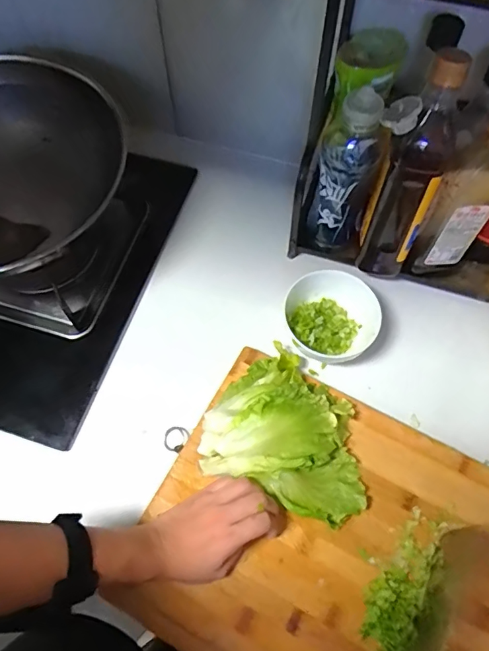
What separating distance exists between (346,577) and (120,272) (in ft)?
1.473

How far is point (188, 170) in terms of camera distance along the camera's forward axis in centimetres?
72.7

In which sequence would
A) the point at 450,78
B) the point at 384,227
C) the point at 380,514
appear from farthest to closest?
1. the point at 384,227
2. the point at 380,514
3. the point at 450,78

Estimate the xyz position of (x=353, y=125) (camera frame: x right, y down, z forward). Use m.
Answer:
(0.110, -0.204, 0.492)

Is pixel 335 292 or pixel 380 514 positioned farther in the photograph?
pixel 335 292

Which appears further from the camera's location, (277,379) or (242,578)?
(277,379)

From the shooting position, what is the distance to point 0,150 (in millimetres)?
668

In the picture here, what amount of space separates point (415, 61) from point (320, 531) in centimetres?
51.3

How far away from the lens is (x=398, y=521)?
50.5 centimetres

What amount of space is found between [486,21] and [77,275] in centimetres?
55.4

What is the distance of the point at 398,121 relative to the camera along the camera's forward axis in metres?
0.455

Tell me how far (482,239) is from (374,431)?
0.274 metres

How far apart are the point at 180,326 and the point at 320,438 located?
0.940ft

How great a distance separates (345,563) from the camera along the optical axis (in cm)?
48.8

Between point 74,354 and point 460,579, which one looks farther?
point 74,354

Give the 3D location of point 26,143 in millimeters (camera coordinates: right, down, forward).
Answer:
(-306, -255, 678)

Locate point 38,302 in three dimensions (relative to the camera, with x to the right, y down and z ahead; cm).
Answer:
(-27.1, -3.1, 63.8)

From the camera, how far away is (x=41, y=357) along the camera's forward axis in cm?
60.2

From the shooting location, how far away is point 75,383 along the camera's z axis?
23.30 inches

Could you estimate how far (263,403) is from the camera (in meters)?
0.517

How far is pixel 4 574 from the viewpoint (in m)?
0.330

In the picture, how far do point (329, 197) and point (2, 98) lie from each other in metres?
0.431

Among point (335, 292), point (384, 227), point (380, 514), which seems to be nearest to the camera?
point (380, 514)
